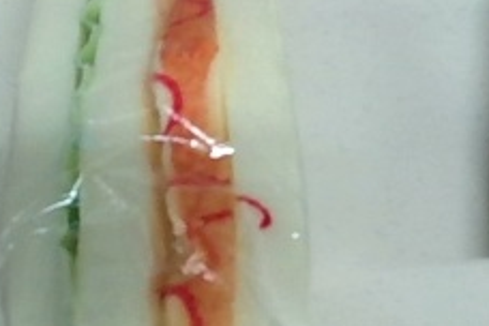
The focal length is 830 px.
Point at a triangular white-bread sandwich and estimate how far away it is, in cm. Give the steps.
Location: (155, 200)
Opposite edges: (3, 242), (303, 205)
Apparent size = √((303 - 3)² + (242 - 205)²) = 302 px
Physical size ≈ 4.8 cm
Depth = focal length · physical size / apparent size = 830 · 4.8 / 302 = 13.2 cm
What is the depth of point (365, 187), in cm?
23.6
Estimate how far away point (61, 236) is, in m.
0.125
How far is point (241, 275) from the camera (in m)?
0.125
